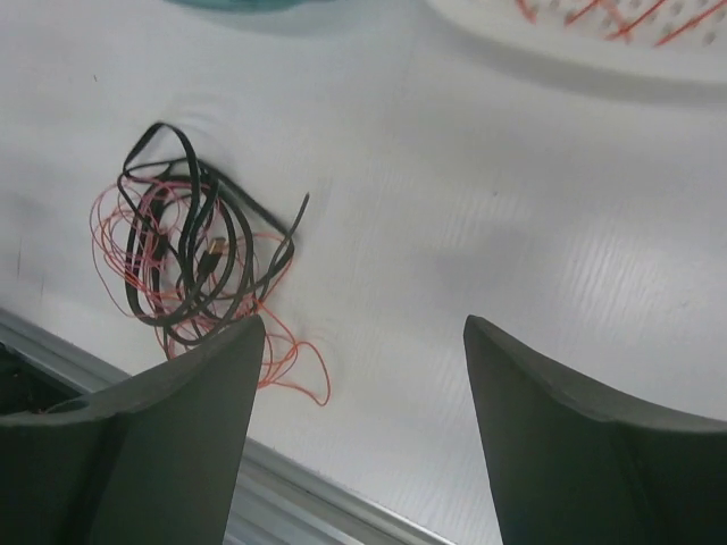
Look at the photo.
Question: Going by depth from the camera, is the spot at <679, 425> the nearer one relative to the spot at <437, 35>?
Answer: yes

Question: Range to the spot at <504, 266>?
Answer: around 30.0 cm

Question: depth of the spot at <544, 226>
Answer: around 28.8 cm

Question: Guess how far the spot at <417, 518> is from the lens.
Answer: around 34.6 cm

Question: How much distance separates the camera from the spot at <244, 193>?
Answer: around 36.7 cm

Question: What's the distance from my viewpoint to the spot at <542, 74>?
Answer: around 27.9 cm

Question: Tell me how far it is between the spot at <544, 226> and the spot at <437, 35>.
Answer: around 14.8 cm

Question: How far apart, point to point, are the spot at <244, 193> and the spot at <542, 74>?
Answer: around 23.7 cm

